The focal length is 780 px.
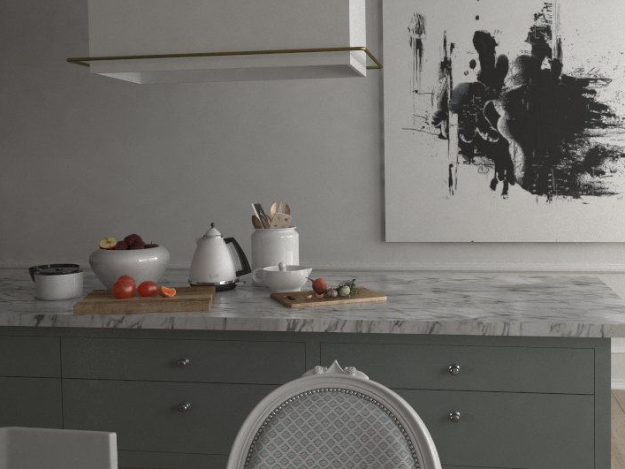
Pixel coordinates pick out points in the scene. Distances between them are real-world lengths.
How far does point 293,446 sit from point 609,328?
115 centimetres

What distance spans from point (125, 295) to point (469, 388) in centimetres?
107

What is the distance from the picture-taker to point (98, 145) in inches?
174

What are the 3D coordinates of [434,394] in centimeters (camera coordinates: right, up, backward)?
(35, -46, -228)

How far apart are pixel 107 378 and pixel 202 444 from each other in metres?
0.36

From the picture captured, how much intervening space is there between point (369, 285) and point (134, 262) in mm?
818

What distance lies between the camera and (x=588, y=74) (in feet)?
12.5

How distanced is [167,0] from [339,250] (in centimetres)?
191

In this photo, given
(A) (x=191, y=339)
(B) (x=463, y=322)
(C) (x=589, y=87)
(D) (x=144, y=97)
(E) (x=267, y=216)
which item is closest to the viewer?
(B) (x=463, y=322)

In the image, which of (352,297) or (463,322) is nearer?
(463,322)

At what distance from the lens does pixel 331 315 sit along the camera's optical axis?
2.27 metres

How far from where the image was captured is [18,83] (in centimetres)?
447

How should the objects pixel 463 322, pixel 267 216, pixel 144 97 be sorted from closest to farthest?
1. pixel 463 322
2. pixel 267 216
3. pixel 144 97

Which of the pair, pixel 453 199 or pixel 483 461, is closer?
pixel 483 461

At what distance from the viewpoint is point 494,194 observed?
397 cm

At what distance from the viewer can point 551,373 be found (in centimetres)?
221

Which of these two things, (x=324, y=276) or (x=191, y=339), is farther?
(x=324, y=276)

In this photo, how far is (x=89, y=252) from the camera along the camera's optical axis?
4.48 m

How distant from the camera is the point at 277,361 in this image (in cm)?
236

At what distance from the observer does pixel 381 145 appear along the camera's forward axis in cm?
410

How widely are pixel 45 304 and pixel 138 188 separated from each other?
1879 millimetres

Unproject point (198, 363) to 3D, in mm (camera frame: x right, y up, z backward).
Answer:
(-345, -391, -2415)

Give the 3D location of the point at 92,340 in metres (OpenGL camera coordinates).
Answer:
(-0.68, -0.33, -2.48)
